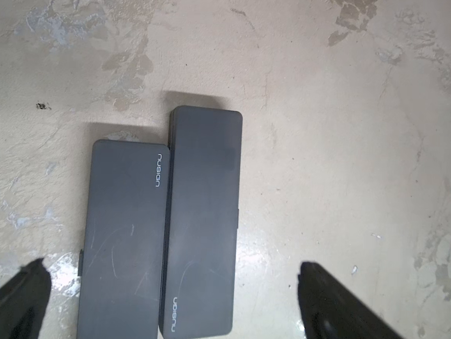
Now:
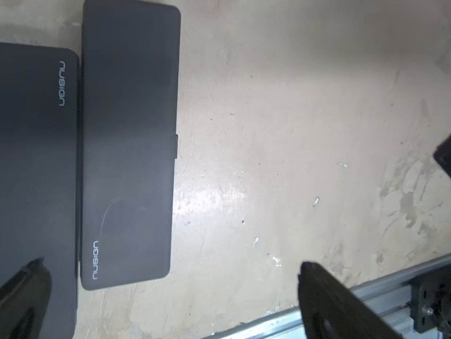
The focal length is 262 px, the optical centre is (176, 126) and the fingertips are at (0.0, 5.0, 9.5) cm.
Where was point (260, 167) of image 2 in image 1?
[303, 236]
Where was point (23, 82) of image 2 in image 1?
[133, 169]
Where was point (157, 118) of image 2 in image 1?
[224, 197]
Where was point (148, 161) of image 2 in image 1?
[216, 231]
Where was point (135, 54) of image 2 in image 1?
[209, 148]
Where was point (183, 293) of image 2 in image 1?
out of view
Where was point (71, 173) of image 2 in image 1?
[160, 240]
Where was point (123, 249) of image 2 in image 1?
[196, 306]
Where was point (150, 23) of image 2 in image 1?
[220, 125]
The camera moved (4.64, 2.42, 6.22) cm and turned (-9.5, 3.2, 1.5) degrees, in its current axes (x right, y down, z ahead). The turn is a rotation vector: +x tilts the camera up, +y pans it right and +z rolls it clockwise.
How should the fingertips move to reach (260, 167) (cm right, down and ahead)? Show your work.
Same point in image 1: (303, 236)
Lens distortion: small
Without the rotation = (303, 236) rotated by (9.5, -3.2, -1.5) degrees = (282, 183)
Parallax in x = 282 - 260 = 22 px
Pixels from centre = 282 - 176 = 106 px
Depth = (focal length × move right - pixels from centre × move ahead) / parallax = (262 × 4.64 - 106 × 6.22) / 22 = (1215.68 - 659.32) / 22 = 556.36 / 22 = 25.3 cm
Right of the camera ≈ 8.1 cm
Down from the camera ≈ 3.7 cm
Offset = (right, down, depth) - fingertips = (8.1, 3.7, 25.3) - (0.0, 5.0, 9.5) = (8.1, -1.3, 15.8) cm
Between the fingers? no
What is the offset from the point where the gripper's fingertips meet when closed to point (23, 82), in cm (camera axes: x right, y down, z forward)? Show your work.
Same point in image 1: (133, 169)
Lens distortion: small
Without the rotation = (133, 169) rotated by (9.5, -3.2, -1.5) degrees = (119, 127)
Parallax in x = 119 - 23 = 96 px
Pixels from centre = 119 - 176 = -57 px
Depth = (focal length × move right - pixels from centre × move ahead) / parallax = (262 × 4.64 - (-57) × 6.22) / 96 = (1215.68 - (-354.54)) / 96 = 1570.22 / 96 = 16.4 cm
Right of the camera ≈ -9.5 cm
Down from the camera ≈ -2.6 cm
Offset = (right, down, depth) - fingertips = (-9.5, -2.6, 16.4) - (0.0, 5.0, 9.5) = (-9.5, -7.6, 6.9) cm
Between the fingers? no
